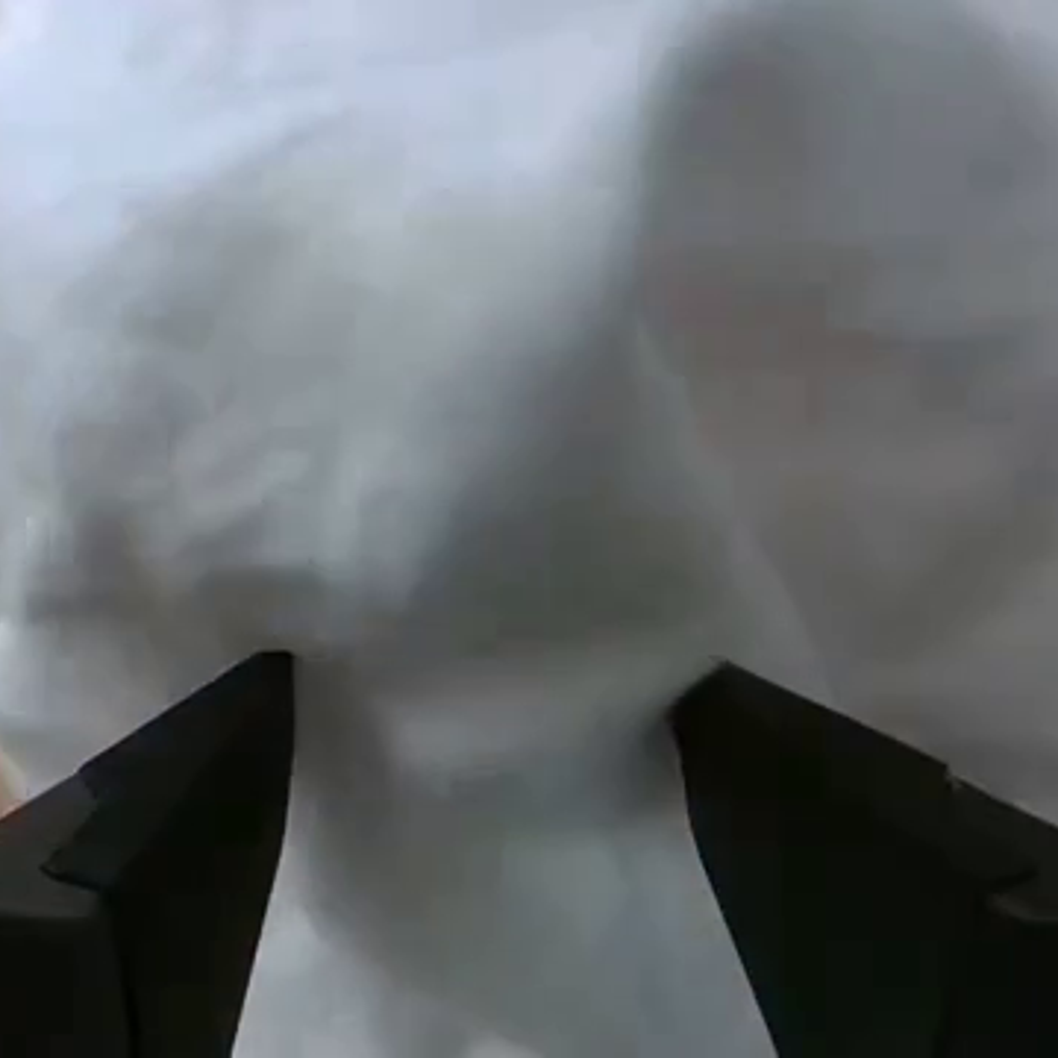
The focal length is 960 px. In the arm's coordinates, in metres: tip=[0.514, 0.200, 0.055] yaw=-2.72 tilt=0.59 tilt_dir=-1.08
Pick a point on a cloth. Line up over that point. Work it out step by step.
Cloth: at (474, 733)
Where the gripper would land: (498, 704)
Offset right in the picture ≈ -0.003 m
Offset up in the picture ≈ -0.003 m
Picture right, in the arm's axes = (cos(yaw), sin(yaw)) = (cos(-2.72), sin(-2.72)) = (-0.912, -0.409)
Picture up, in the arm's axes = (-sin(yaw), cos(yaw)) = (0.409, -0.912)
Move = offset right × picture right + offset up × picture up = -0.003 × (-0.912, -0.409) + (-0.003) × (0.409, -0.912) = (0.002, 0.004) m
Goal = tip + move = (0.514, 0.200) + (0.002, 0.004) = (0.516, 0.204) m
Distance to move = √(0.002² + 0.004²) = 0.004 m
Lined up already (within 0.02 m)? 0.004 < 0.02, so yes
